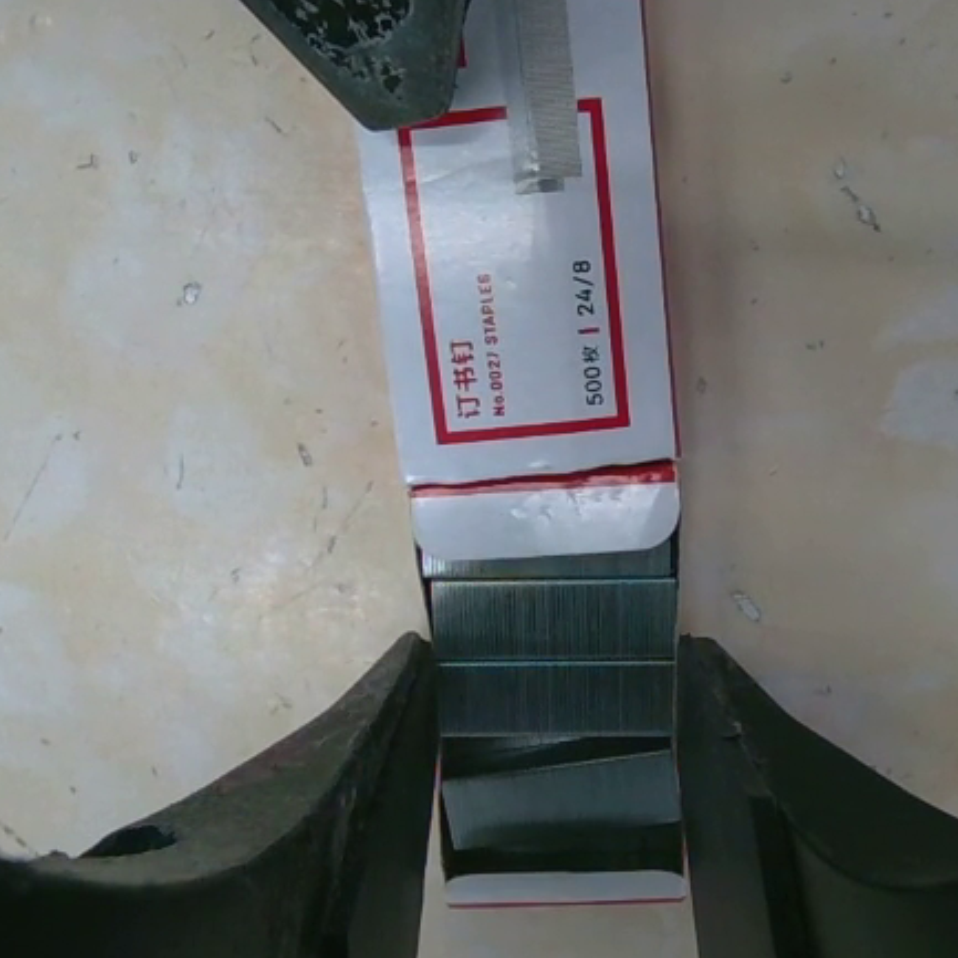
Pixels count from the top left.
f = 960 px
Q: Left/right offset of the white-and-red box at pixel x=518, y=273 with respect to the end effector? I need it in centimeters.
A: Left by 0.6 cm
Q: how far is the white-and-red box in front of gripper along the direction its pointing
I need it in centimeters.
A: 2.6 cm
